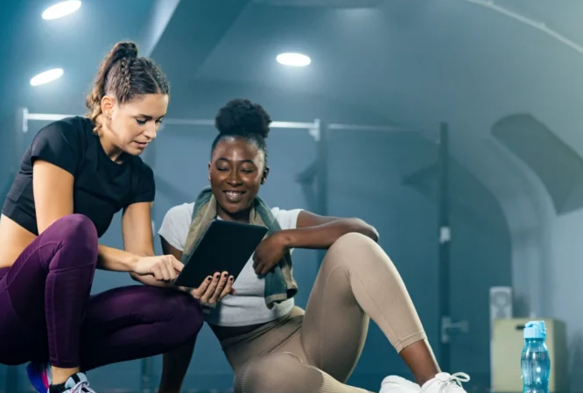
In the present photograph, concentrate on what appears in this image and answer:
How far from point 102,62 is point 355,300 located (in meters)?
0.87

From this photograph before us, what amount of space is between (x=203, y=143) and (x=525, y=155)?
7.92 ft

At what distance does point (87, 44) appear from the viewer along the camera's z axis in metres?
6.17

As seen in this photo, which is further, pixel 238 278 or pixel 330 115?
pixel 330 115

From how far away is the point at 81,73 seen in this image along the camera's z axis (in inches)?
271

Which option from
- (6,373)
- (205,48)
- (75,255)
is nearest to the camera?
(75,255)

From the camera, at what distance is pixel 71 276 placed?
2.19 metres

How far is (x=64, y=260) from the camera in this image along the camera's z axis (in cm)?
217

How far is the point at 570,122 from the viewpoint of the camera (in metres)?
6.20

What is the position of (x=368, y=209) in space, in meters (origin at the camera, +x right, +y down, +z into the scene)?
(0.61, 0.10, 7.98)

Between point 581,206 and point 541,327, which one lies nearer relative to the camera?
point 541,327

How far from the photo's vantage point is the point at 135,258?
7.70 feet

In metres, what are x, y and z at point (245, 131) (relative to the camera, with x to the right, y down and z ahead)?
(-0.12, -0.17, 2.72)

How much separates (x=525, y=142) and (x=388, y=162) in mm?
1472

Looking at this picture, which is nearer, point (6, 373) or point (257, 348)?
point (257, 348)

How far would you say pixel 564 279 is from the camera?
687 cm

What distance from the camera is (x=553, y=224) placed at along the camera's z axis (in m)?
7.12

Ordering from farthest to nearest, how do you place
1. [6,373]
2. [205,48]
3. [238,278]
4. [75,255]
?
[6,373] → [205,48] → [238,278] → [75,255]

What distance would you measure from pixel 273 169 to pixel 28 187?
17.8 ft

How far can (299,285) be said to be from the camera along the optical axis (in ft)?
25.3

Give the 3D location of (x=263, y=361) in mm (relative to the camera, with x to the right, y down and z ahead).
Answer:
(-68, 408, 2519)

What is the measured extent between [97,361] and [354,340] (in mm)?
651

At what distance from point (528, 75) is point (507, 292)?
1747 mm
